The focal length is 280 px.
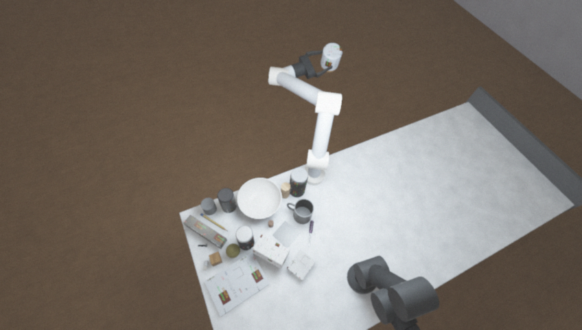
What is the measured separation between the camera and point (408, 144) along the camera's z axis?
4.831ft

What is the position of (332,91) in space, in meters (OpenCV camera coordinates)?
(0.380, -0.675, 2.568)

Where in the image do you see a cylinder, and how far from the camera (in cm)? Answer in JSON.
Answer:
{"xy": [285, 190], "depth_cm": 120.3}

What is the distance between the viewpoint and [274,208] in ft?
4.014

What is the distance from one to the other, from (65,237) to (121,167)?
552 mm

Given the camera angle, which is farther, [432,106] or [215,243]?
[432,106]

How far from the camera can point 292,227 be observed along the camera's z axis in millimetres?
1203

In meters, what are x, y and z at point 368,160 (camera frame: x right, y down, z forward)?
(0.387, -0.022, 1.407)

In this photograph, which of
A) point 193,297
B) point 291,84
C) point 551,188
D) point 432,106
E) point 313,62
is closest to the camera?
point 291,84

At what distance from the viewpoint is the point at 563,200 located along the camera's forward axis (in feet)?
4.437

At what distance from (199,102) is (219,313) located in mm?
1836

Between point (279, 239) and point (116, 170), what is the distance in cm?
151.3

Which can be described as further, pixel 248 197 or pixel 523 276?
pixel 523 276

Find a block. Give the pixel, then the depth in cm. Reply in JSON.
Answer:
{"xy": [215, 258], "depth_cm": 108.5}

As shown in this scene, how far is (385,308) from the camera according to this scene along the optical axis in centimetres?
78.5

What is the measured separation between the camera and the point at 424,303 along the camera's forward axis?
2.376 feet

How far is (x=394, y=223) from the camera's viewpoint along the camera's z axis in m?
1.244

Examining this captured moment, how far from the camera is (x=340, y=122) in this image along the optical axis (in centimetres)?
237.9

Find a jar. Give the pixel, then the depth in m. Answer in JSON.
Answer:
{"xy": [331, 56], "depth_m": 1.291}

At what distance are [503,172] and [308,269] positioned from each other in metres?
1.119
